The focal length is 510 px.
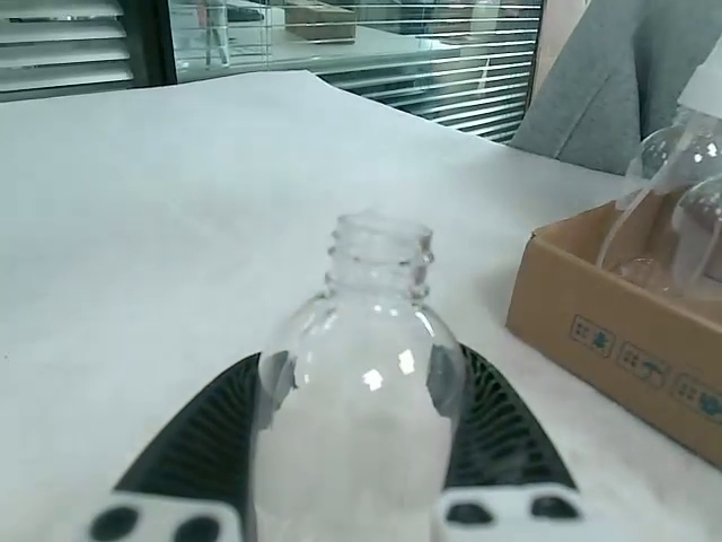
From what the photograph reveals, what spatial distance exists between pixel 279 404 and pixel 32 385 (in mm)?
155

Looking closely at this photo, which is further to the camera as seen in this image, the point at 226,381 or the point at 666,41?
the point at 666,41

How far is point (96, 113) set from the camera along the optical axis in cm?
50.4

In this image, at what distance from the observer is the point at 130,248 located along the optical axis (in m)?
0.30

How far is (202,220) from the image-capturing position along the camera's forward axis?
1.095ft

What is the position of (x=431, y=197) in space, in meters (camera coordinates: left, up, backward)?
(-0.046, 0.057, -0.389)

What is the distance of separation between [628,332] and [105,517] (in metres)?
0.19

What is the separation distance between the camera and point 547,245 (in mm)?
222

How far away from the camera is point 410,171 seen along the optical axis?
43.2cm

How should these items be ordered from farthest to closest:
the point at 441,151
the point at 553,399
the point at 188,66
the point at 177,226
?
1. the point at 188,66
2. the point at 441,151
3. the point at 177,226
4. the point at 553,399

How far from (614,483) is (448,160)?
1.061 feet

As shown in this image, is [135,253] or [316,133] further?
[316,133]

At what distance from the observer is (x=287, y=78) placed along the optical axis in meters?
0.68

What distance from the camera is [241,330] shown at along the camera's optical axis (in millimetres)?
245

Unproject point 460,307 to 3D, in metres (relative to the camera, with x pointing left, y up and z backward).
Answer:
(-0.048, -0.019, -0.272)

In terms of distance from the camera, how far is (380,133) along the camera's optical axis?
51.1 centimetres

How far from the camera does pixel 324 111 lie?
56.5 centimetres

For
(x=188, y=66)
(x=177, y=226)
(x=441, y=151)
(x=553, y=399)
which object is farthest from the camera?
(x=188, y=66)

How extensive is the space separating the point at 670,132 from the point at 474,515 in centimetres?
21.8

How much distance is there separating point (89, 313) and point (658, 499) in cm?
25.6

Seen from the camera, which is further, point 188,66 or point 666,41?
point 188,66

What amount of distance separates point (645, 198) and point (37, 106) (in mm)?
551

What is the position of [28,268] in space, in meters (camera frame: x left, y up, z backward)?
(0.186, 0.002, -0.277)
